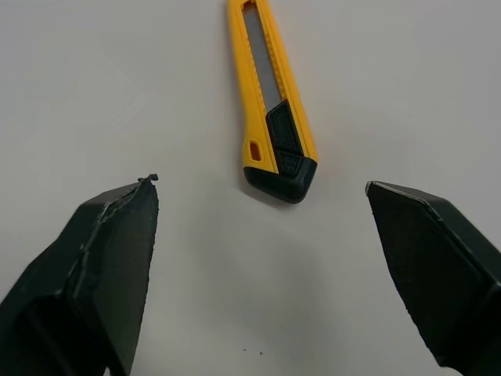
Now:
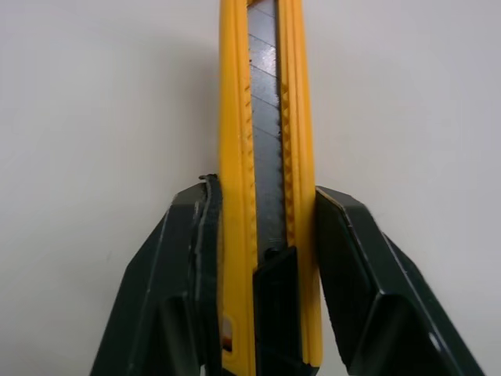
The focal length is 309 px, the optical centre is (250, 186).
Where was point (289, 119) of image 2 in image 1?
moved
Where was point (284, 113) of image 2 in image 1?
moved
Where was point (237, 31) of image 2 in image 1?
out of view
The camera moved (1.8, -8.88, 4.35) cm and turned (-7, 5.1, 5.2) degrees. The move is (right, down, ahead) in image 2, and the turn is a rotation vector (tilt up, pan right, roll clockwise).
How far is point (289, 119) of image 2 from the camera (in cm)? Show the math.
Match in image 1: it moved, so can't triangulate
Estimated depth ≈ 9.2 cm
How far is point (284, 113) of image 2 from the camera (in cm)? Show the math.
Match in image 1: it moved, so can't triangulate
Estimated depth ≈ 9.3 cm
